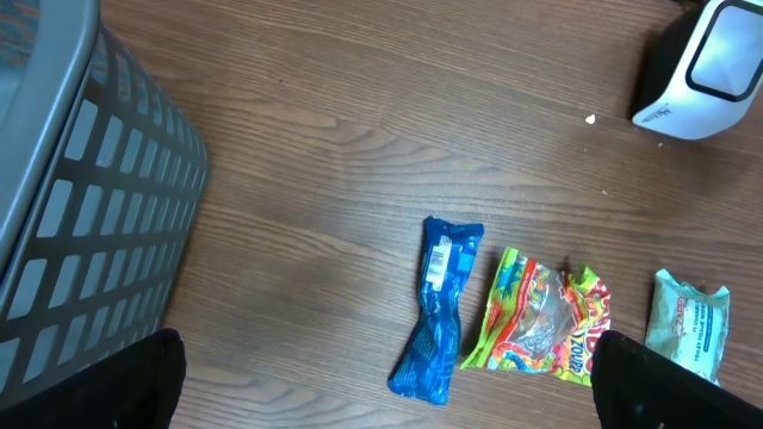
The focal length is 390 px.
Compute the lateral displacement of the white packet from the center of the fingertips.
Answer: Right by 31.3 cm.
How far forward, along the gripper's axis, is the white packet from the tips of the jaws?
Answer: 23.1 cm.
